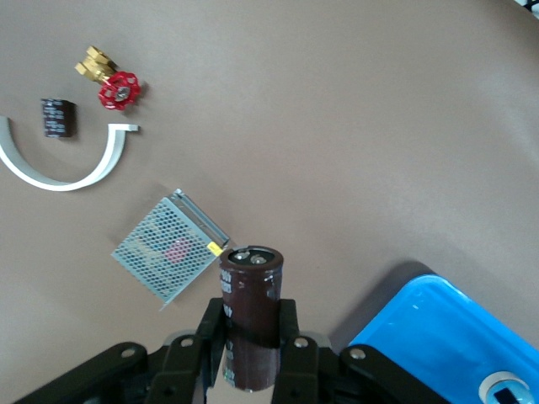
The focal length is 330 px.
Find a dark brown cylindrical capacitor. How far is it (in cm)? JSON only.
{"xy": [251, 269], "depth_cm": 13.7}
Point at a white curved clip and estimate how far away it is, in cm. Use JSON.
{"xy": [10, 155], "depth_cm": 41.8}
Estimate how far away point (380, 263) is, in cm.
44.8
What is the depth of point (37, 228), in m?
0.45
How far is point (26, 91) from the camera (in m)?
0.42
